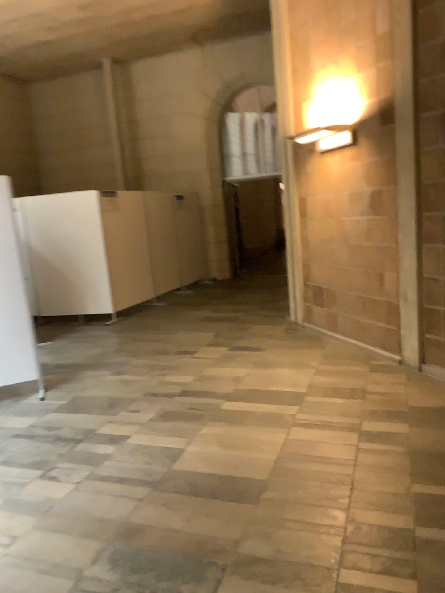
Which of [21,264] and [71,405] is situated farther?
[21,264]

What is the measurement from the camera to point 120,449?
10.5ft

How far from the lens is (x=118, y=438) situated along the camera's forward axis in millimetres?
3379

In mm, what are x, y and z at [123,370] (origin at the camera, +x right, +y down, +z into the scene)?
(-973, 735, 4770)

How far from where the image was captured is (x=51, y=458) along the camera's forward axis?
10.4ft

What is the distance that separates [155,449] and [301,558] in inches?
51.9

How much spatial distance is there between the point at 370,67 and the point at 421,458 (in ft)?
10.6

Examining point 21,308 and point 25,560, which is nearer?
point 25,560

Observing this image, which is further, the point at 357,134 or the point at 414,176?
the point at 357,134

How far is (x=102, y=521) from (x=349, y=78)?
4.07m

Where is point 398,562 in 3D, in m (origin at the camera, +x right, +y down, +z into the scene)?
(0.73, 1.12, 2.05)

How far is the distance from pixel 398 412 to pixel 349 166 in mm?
2348

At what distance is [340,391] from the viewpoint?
3.91 metres

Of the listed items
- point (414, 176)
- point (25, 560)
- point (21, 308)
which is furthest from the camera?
point (21, 308)

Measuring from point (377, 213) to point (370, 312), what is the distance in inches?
37.2

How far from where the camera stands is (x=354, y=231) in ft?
15.5

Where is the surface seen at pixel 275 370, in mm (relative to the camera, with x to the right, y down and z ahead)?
(478, 693, 4496)

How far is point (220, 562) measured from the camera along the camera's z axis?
6.97ft

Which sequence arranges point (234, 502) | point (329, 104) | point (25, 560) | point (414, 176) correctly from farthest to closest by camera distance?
point (329, 104) > point (414, 176) > point (234, 502) > point (25, 560)

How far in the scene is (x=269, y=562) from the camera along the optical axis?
6.91 feet

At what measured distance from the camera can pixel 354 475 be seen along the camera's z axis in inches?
107

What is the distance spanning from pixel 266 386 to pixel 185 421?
87 centimetres

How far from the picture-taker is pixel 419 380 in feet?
13.4
